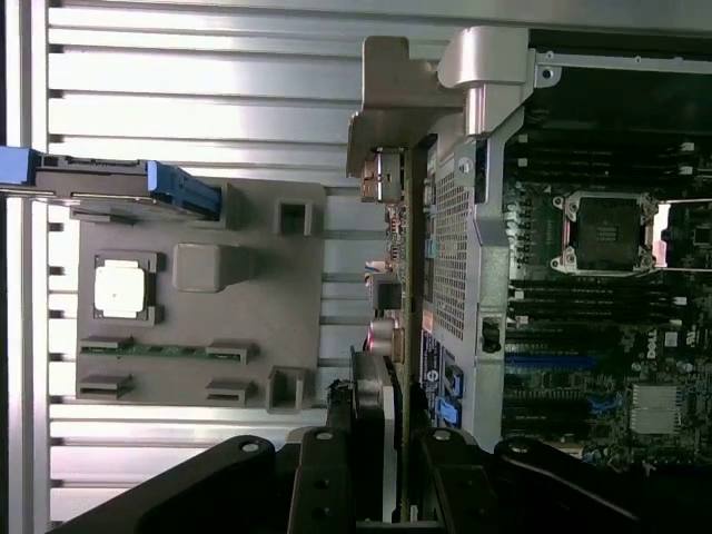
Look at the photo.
How far does point x=466, y=333 lie from the point of view of this shot? Roughly is fine.
Around 26 centimetres.
Looking at this photo, what's the depth of point x=122, y=19? Roughly is fine.
Around 39 centimetres.
Taking depth into account, what's the distance between point x=122, y=19 and point x=600, y=150? Roughly is fine.
Around 45 centimetres.
Is point x=590, y=302 at less than 20 centimetres from the camera? Write 1 for yes and 0 for no.
0
Tell me how far into the scene point x=545, y=452 sits, measured from the camera. Roughly is fine.
Around 10 centimetres.
Depth estimate for point x=277, y=485, please. Roughly is fine.
Around 10 centimetres.
What's the z-distance of point x=600, y=150 from the camera? Roughly is fine.
Around 39 centimetres.
